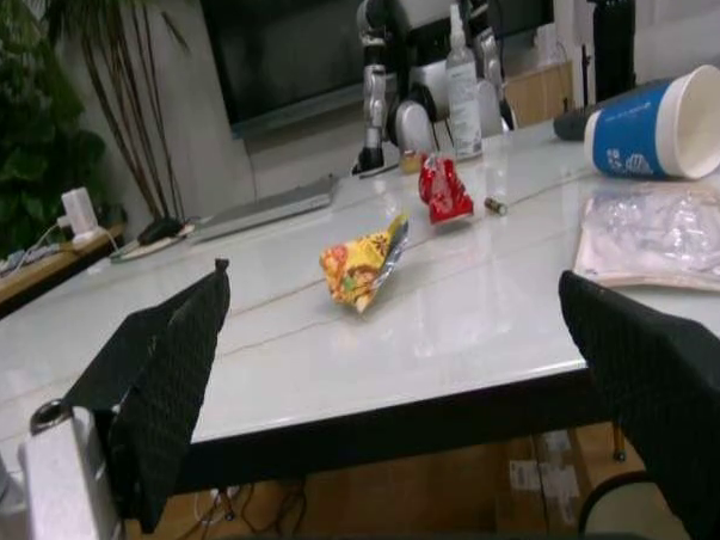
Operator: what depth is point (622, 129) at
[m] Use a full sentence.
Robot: Point (622, 129) has a depth from the camera of 0.447 metres.
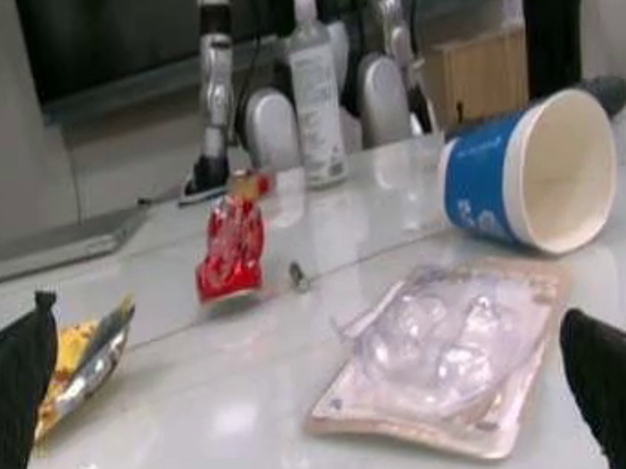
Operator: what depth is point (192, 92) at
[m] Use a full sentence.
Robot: Point (192, 92) has a depth from the camera of 2.569 metres.
